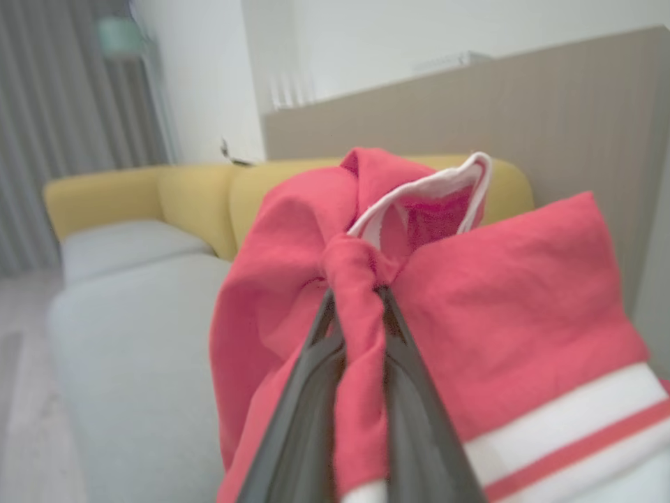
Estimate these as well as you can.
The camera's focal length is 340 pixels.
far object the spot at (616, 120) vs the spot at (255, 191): The spot at (255, 191).
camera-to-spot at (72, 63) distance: 2.7 meters.
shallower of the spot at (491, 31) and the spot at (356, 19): The spot at (491, 31).
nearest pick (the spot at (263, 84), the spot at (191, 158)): The spot at (263, 84).
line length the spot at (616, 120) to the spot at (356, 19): 1.1 meters.
